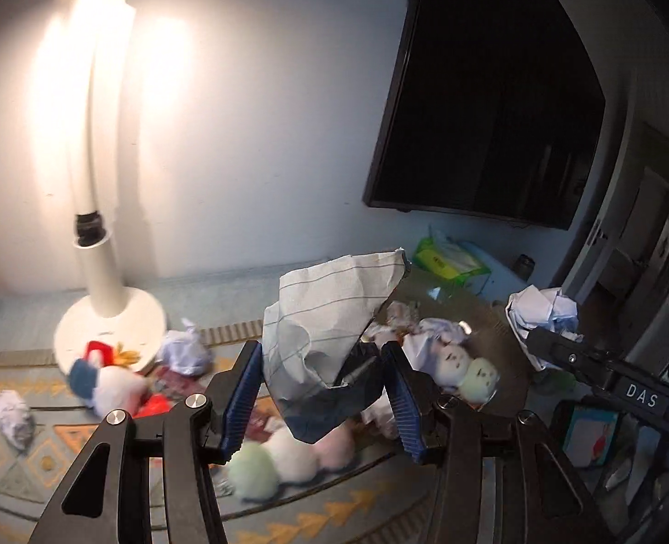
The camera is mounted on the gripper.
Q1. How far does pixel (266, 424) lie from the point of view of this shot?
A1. Roughly 22.0 cm

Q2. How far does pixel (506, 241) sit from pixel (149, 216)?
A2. Roughly 88.2 cm

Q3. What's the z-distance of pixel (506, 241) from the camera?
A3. Roughly 74.6 cm

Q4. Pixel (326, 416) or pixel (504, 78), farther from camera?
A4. Pixel (504, 78)

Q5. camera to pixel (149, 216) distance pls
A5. Roughly 29.4 cm

